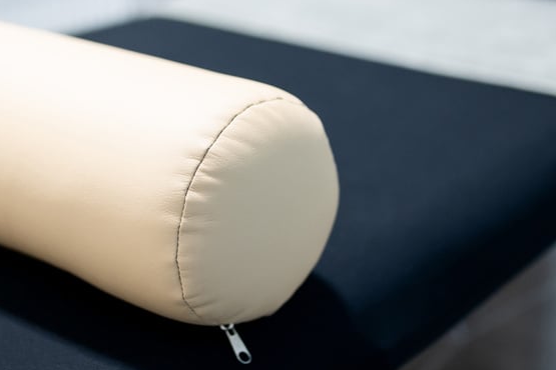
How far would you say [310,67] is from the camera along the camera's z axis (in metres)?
1.38

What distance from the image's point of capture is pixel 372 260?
95 centimetres

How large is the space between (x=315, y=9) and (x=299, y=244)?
0.88 meters

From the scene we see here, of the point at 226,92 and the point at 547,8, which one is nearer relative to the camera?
the point at 226,92

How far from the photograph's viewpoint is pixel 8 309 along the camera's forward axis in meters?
0.87

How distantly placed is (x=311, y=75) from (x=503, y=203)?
36 centimetres

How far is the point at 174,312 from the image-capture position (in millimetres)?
798

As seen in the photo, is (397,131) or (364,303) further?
(397,131)

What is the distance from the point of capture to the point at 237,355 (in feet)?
2.70

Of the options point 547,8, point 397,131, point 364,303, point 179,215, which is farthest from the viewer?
point 547,8

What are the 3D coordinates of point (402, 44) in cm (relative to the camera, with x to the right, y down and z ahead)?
(17, -19, 148)

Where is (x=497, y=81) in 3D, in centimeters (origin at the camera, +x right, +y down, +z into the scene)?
(27, -13, 135)

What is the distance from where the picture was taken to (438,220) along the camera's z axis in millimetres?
1019

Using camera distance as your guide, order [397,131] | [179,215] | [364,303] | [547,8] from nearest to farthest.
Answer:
[179,215]
[364,303]
[397,131]
[547,8]

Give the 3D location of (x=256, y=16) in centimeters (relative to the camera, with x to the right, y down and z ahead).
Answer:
(-3, -25, 161)

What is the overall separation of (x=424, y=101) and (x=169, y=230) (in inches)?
23.0

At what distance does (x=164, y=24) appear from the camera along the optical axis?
154 centimetres

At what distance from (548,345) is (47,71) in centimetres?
155

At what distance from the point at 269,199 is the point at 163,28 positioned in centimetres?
78

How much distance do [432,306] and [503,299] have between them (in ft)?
4.73

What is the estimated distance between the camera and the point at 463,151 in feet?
3.73

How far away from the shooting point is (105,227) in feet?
2.60

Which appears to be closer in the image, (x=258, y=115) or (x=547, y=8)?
(x=258, y=115)
